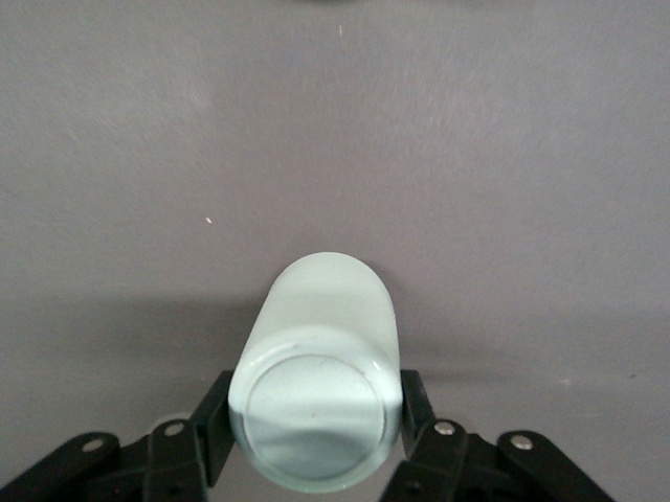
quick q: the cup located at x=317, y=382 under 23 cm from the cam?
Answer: Yes
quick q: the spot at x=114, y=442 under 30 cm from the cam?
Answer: Yes
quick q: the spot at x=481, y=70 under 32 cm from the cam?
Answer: Yes
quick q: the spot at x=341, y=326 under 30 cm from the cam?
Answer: Yes
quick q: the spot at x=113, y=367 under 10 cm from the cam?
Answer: No
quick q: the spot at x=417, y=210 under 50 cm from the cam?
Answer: Yes
